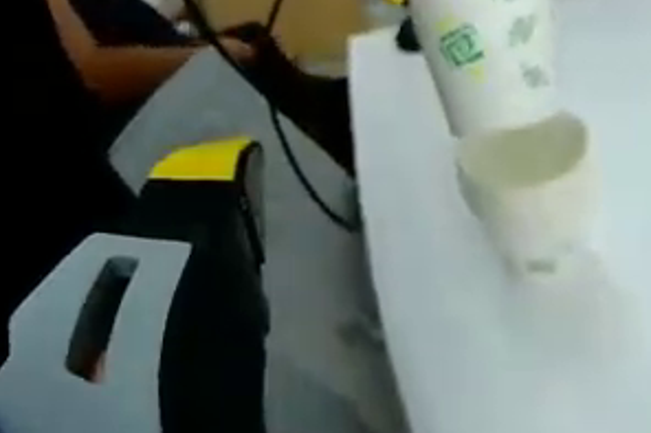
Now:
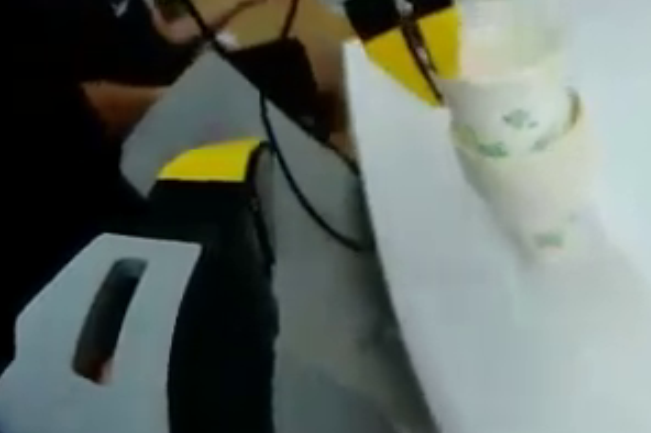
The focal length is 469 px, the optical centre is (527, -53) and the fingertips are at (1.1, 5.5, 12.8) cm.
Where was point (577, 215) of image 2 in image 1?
[573, 243]
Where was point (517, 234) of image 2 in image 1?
[510, 258]
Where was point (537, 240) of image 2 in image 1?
[530, 266]
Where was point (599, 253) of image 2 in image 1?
[594, 278]
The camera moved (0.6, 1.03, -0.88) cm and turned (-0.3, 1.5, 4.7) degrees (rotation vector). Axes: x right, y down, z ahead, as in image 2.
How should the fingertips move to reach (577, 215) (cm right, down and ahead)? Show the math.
Match in image 1: (573, 243)
Lens distortion: too large to triangulate
Depth by eye ≈ 28.5 cm
Right of the camera ≈ 3.4 cm
Down from the camera ≈ 18.6 cm
From the fingertips = (right, down, depth) - fingertips = (3.4, 18.6, 28.5) - (1.1, 5.5, 12.8) = (2.3, 13.1, 15.7) cm
Between the fingers? no
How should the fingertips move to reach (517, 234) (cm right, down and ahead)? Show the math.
Match in image 1: (510, 258)
Lens distortion: too large to triangulate
Depth by eye ≈ 24.1 cm
Right of the camera ≈ -0.6 cm
Down from the camera ≈ 17.0 cm
From the fingertips = (right, down, depth) - fingertips = (-0.6, 17.0, 24.1) - (1.1, 5.5, 12.8) = (-1.7, 11.5, 11.3) cm
Between the fingers? no
